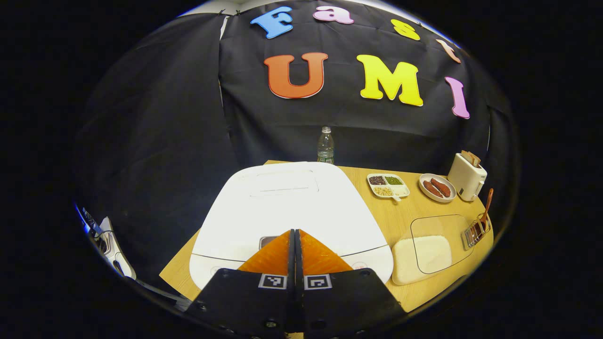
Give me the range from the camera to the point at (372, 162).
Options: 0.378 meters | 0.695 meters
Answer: 0.695 meters
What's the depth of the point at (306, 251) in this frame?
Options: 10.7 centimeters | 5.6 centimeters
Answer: 10.7 centimeters
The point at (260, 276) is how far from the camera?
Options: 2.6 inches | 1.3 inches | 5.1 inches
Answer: 2.6 inches
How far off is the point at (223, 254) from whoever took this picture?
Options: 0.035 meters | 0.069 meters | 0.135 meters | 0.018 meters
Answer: 0.135 meters
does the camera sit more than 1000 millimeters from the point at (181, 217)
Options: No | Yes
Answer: No
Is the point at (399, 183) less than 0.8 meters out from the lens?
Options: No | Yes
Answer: Yes
